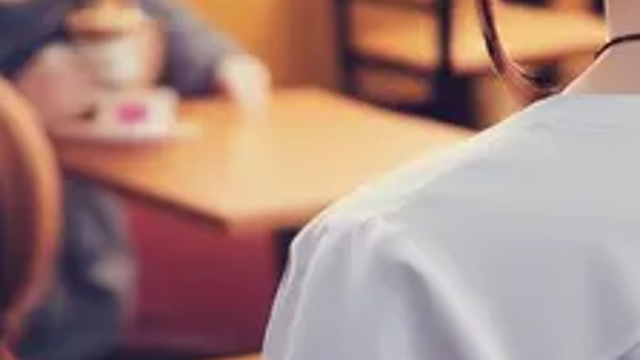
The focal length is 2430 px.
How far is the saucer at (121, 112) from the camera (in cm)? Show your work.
Opposite edges: (63, 130), (178, 118)
True size ~ 15.9 cm
Size in pixels = sqrt((178 - 63)**2 + (130 - 118)**2) = 116 px
Distance = focal length * true size / size in pixels = 2430 * 15.9 / 116 = 333.1 cm
